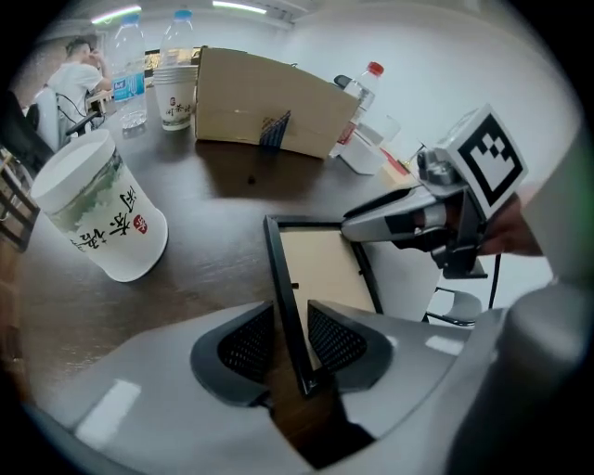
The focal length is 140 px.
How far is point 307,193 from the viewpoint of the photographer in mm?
197

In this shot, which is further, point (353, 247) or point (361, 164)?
point (361, 164)

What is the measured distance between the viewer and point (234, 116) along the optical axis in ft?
0.51

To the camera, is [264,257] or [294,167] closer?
[264,257]

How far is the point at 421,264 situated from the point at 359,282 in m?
0.20

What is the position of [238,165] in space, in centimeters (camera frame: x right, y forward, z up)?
(-7.5, 17.6, 9.8)

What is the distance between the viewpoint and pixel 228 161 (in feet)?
0.57

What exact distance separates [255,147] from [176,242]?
19.2 centimetres

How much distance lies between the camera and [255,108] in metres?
0.15

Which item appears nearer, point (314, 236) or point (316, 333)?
point (316, 333)

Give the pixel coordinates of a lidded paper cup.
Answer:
[94,218]

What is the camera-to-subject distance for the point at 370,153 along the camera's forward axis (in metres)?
0.26

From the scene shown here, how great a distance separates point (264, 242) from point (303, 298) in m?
0.06

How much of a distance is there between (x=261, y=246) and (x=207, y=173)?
0.381 feet

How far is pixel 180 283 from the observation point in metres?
0.09

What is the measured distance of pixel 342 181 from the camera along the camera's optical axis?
258 mm

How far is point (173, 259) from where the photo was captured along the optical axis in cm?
9.5

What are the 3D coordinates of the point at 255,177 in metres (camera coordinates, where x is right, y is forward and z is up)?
(-0.050, 0.175, 0.077)
